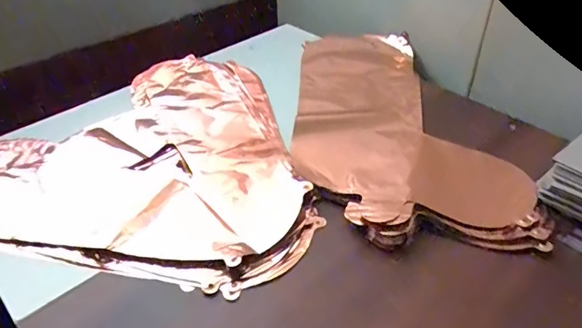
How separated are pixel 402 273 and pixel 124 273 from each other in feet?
0.79

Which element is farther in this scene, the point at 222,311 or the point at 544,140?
the point at 544,140

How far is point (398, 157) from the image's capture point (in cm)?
51.8

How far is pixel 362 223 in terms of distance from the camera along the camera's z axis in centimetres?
44.1

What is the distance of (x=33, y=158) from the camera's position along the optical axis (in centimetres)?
51.5

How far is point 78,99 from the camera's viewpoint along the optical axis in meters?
0.62

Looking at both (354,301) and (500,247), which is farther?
(500,247)

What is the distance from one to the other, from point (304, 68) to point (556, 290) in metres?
0.45

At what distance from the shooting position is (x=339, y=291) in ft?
1.28

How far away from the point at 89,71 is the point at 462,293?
48.1cm

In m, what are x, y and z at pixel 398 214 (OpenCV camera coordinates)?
(0.102, 0.048, 0.436)

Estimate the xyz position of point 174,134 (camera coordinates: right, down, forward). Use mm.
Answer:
(-141, -35, 560)

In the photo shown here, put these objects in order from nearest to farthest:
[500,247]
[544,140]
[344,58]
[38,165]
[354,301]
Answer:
1. [354,301]
2. [500,247]
3. [38,165]
4. [544,140]
5. [344,58]

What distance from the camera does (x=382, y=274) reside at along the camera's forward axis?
0.40 m

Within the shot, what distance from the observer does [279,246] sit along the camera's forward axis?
427mm

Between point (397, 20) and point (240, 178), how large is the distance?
689 millimetres

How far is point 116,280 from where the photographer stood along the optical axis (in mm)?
399

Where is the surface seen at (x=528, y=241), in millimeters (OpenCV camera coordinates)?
(219, 72, 427)

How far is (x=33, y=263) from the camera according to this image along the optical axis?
0.41 m

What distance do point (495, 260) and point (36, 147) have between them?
0.50 m

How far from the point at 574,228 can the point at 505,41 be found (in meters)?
0.31

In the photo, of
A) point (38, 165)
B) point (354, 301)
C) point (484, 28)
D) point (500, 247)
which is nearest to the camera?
point (354, 301)

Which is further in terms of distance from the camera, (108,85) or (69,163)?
(108,85)
